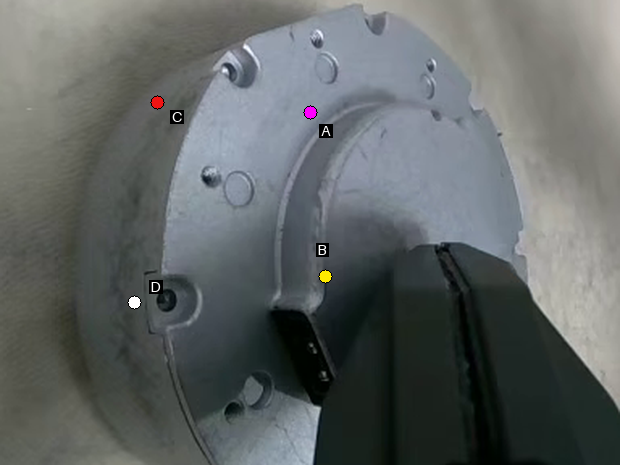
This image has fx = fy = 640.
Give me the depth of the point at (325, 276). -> 94mm
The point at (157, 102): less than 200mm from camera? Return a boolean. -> true
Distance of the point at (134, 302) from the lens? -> 89mm
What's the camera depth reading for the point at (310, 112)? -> 105mm
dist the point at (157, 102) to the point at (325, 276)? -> 39mm
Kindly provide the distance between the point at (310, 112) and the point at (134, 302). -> 41mm
